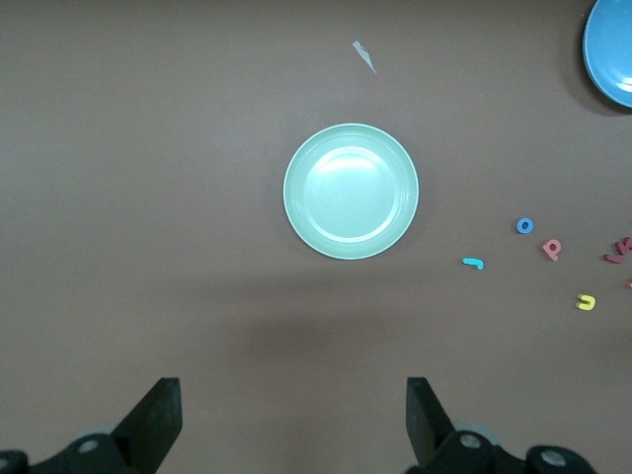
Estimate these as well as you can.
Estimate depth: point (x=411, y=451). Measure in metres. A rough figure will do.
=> 0.64 m from the camera.
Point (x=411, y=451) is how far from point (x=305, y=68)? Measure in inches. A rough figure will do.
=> Straight line: 25 in.
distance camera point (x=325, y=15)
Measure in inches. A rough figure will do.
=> 22 in.
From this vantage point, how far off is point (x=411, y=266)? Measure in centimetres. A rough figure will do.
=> 60 cm from the camera.
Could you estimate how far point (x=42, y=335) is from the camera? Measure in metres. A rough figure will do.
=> That's 0.60 m.
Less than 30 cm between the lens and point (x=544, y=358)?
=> no
